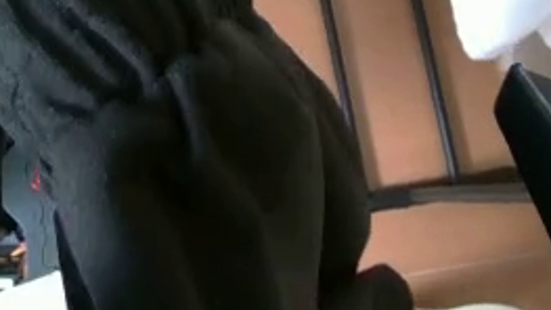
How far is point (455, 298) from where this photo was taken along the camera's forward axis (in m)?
1.262

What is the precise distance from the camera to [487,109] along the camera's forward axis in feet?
4.161

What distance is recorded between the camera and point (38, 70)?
0.117 meters

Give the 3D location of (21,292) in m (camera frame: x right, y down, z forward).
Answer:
(-0.362, 0.195, 0.934)

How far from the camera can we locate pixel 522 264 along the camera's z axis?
128.3 centimetres

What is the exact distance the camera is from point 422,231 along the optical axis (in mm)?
1266

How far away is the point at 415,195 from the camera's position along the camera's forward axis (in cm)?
120.9

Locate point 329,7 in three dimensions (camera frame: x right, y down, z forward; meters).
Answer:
(0.097, -0.276, 1.263)

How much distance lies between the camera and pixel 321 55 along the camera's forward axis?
4.127ft

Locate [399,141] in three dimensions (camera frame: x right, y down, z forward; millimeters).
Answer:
(220, -26, 1259)

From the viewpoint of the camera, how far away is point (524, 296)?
4.190 feet

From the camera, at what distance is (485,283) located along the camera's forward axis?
1.273m
